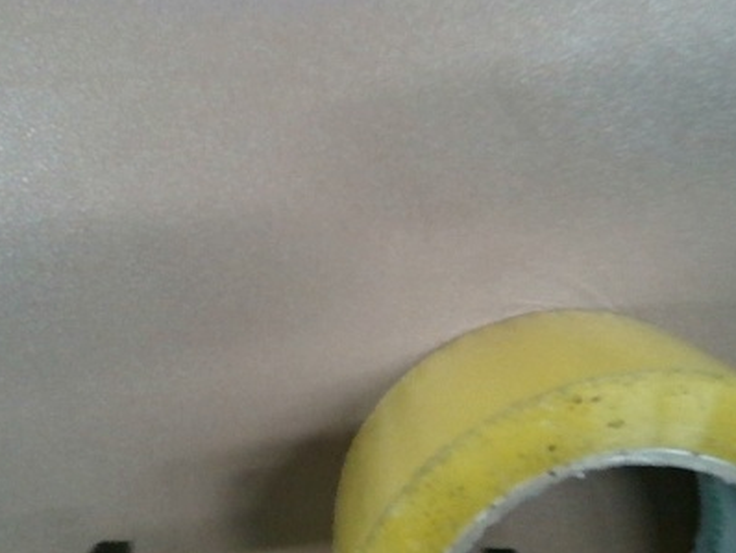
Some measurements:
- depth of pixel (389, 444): 13.9 centimetres.
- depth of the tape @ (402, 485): 11.8 centimetres.
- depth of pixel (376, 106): 15.6 centimetres.
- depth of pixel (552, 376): 12.1 centimetres.
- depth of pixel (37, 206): 15.7 centimetres.
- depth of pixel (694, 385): 11.4 centimetres.
